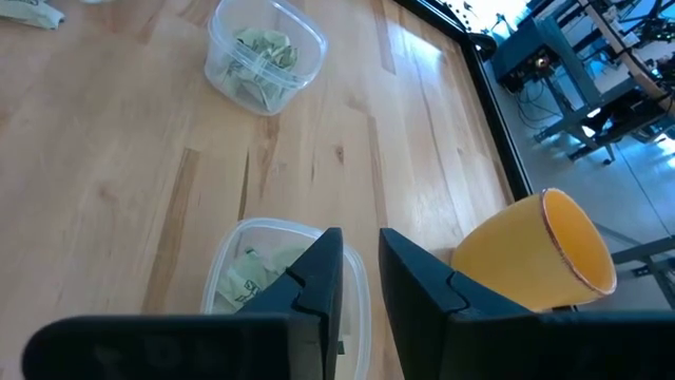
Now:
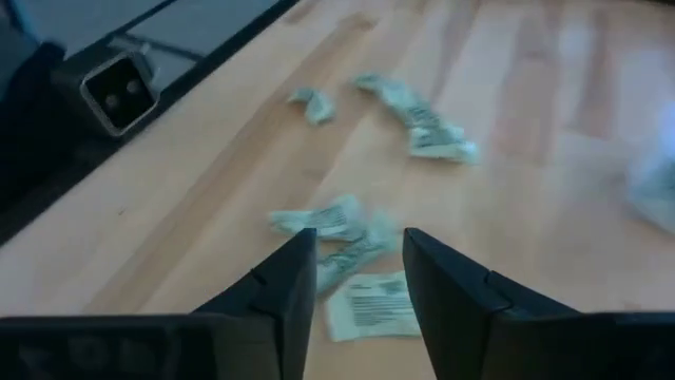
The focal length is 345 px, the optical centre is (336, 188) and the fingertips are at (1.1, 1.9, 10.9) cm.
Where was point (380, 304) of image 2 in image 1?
out of view
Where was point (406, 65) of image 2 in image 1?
out of view
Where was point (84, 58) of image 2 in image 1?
out of view
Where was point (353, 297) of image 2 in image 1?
out of view
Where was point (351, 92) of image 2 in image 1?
out of view
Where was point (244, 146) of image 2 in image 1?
out of view
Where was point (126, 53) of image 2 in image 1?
out of view
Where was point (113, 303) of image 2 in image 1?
out of view
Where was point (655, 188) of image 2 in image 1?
[224, 67]
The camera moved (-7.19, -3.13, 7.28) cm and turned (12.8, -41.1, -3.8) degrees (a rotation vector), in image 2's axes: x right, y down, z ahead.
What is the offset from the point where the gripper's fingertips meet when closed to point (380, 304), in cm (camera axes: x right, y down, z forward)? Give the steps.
In image 1: out of view, so can't triangulate
Depth by eye ≈ 16.6 cm
Right of the camera = (x − centre x) × depth ÷ focal length = (380 − 336) × 16.6 ÷ 345 = 2.1 cm
Down from the camera = (y − centre y) × depth ÷ focal length = (304 − 188) × 16.6 ÷ 345 = 5.6 cm
From the fingertips = (right, down, depth) − fingertips = (2.1, 5.6, 16.6) − (1.1, 1.9, 10.9) = (1.0, 3.7, 5.7) cm
Would the fingertips close on that exact spot? no
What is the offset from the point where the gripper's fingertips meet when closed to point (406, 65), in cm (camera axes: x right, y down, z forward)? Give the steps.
In image 1: out of view, so can't triangulate
Depth by eye ≈ 30.6 cm
Right of the camera = (x − centre x) × depth ÷ focal length = (406 − 336) × 30.6 ÷ 345 = 6.2 cm
Down from the camera = (y − centre y) × depth ÷ focal length = (65 − 188) × 30.6 ÷ 345 = -10.9 cm
From the fingertips = (right, down, depth) − fingertips = (6.2, -10.9, 30.6) − (1.1, 1.9, 10.9) = (5.1, -12.8, 19.7) cm
Would the fingertips close on that exact spot? no
